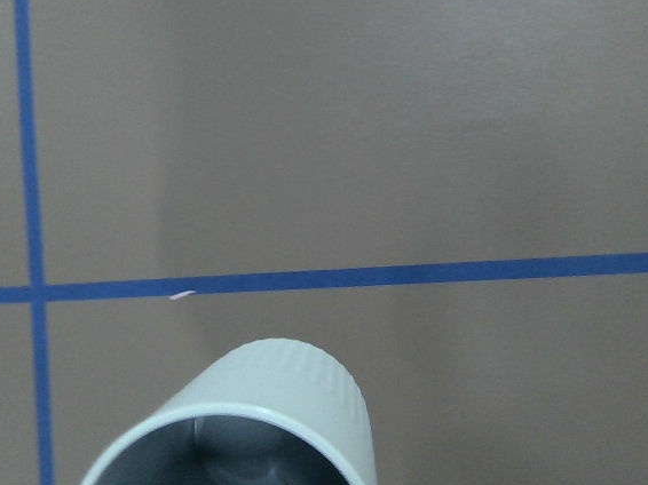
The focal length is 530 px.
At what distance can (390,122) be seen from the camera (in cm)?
28.9

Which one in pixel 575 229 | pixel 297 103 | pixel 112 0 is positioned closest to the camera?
pixel 575 229

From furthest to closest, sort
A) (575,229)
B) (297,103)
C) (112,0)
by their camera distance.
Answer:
(112,0)
(297,103)
(575,229)

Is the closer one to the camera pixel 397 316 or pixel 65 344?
pixel 397 316

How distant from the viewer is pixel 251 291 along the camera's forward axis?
301mm

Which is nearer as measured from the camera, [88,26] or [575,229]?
[575,229]

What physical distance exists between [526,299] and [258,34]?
20.8 cm

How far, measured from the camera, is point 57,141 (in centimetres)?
32.6

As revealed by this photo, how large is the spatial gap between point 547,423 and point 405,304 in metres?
0.094

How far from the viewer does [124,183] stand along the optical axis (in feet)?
1.040

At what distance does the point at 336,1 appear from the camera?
0.970 feet

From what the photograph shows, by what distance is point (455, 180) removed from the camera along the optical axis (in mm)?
282

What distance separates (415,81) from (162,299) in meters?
0.190

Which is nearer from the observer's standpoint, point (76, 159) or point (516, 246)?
point (516, 246)

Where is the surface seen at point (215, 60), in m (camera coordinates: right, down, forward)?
(-0.063, -0.106, 0.308)

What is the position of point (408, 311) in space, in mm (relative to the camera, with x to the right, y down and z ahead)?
(45, 37, 285)

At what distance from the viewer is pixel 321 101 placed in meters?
0.296

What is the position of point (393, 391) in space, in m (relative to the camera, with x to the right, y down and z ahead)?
(0.037, 0.081, 0.286)

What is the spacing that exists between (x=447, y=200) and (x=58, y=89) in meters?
0.244

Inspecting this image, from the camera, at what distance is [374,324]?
11.34 inches

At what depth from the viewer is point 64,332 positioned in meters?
0.322

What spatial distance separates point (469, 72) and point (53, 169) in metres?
0.252

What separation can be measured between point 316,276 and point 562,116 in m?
0.155
